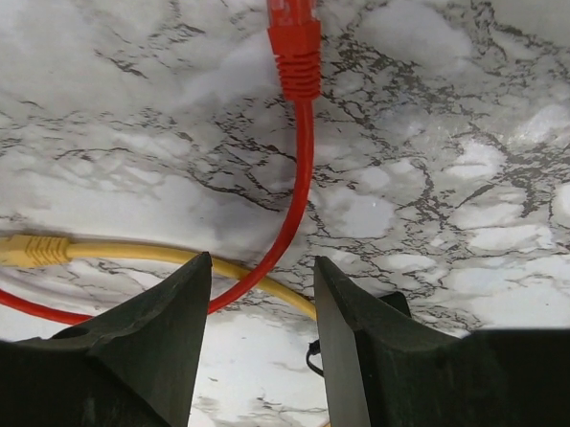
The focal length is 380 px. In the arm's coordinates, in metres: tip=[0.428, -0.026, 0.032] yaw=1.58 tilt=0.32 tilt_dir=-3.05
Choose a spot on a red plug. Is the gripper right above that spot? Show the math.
Red plug: pixel (292, 22)
Where the gripper would land: (263, 251)
Error right in the picture ≈ 0.011 m
Error up in the picture ≈ 0.087 m
Picture right, in the arm's axes = (cos(yaw), sin(yaw)) = (cos(1.58), sin(1.58)) = (-0.009, 1.000)
Picture up, in the arm's axes = (-sin(yaw), cos(yaw)) = (-1.000, -0.009)
Move = error right · picture right + error up · picture up = 0.011 · (-0.009, 1.000) + 0.087 · (-1.000, -0.009) = (-0.087, 0.010) m
Target = tip + move = (0.428, -0.026) + (-0.087, 0.010) = (0.341, -0.016) m
Distance to move = √((-0.087)² + 0.010²) = 0.088 m
Lined up (within 0.02 m)? 0.088 ≥ 0.02, so no
